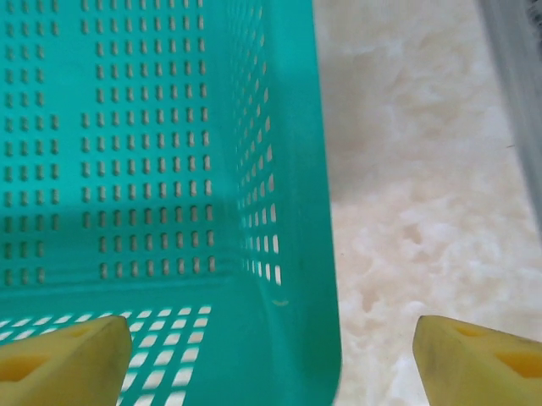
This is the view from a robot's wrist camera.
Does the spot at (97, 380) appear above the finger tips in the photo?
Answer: No.
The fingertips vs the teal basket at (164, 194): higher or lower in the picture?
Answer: The fingertips are lower in the picture.
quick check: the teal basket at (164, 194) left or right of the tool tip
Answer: The answer is left.
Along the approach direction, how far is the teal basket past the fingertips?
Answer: The teal basket: 11.5 centimeters.
